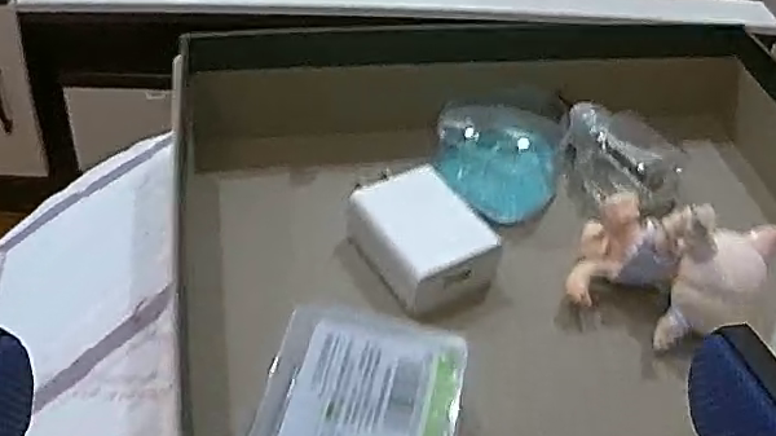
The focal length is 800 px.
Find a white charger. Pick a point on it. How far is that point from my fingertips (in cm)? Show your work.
Where the fingertips would meet: at (352, 310), depth ~ 13.1 cm
White charger: at (419, 234), depth ~ 29.0 cm
Forward = object depth - fingertip depth = 29.0 - 13.1 = 15.9 cm
Right of the fingertips ~ 2.4 cm
Down from the fingertips ~ 1.4 cm
Distance = sqrt(forward**2 + right**2 + down**2) = sqrt(15.9**2 + 2.4**2 + 1.4**2) = 16.1 cm
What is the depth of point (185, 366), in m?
0.207
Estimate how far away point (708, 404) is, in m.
0.101
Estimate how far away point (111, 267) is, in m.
0.300
